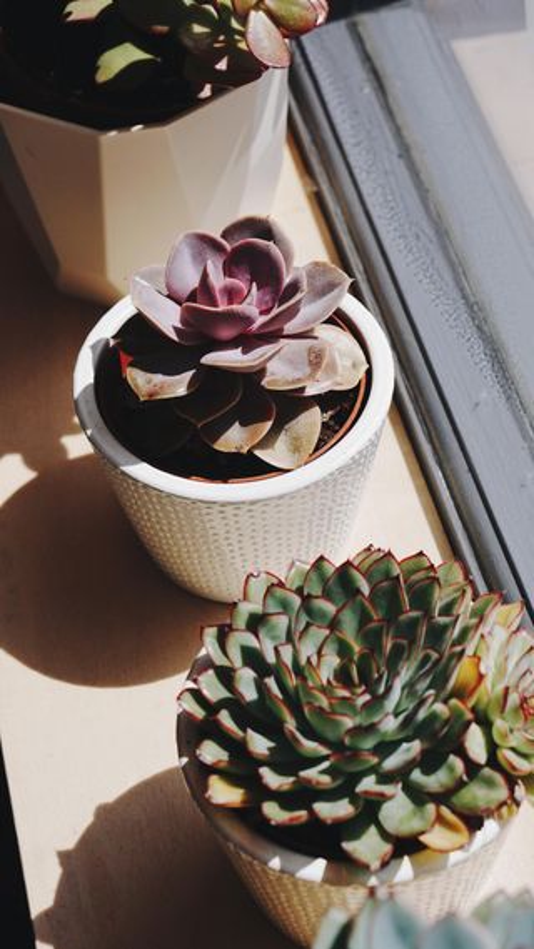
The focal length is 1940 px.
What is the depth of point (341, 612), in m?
0.483
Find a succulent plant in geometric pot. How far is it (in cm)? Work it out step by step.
Pixel: (236, 404)
Endpoints: (232, 597), (239, 220)
Size in pixels = sqrt((239 - 232)^2 + (597 - 220)^2) = 377 px
Real size ≈ 10.6 cm
Distance = focal length * real size / size in pixels = 1940 * 10.6 / 377 = 54.5 cm
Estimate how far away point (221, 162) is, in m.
0.618
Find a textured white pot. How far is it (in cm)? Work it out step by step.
Pixel: (244, 509)
Endpoints: (117, 496), (367, 472)
Size in pixels = sqrt((367 - 117)^2 + (496 - 472)^2) = 251 px
Real size ≈ 7.2 cm
Distance = focal length * real size / size in pixels = 1940 * 7.2 / 251 = 55.6 cm
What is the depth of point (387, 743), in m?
0.479
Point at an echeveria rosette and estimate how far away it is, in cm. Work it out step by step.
Pixel: (246, 341)
Endpoints: (186, 234), (309, 454)
Size in pixels = sqrt((309 - 186)^2 + (454 - 234)^2) = 252 px
Real size ≈ 7.0 cm
Distance = focal length * real size / size in pixels = 1940 * 7.0 / 252 = 53.9 cm
